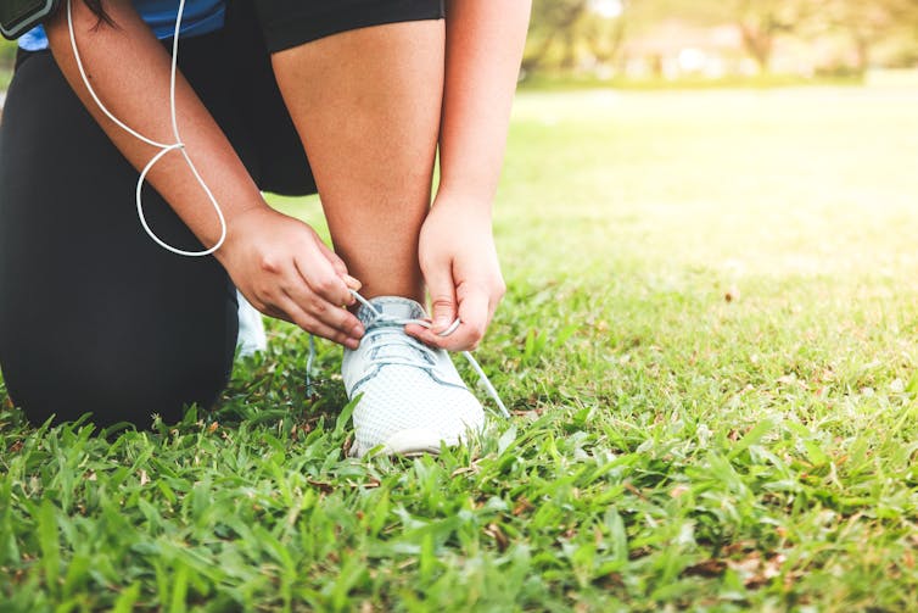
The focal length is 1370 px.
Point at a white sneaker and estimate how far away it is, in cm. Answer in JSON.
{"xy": [404, 386], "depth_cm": 98.5}
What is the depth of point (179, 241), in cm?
108.2
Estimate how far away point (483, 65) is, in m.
1.049
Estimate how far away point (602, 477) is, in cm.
94.7
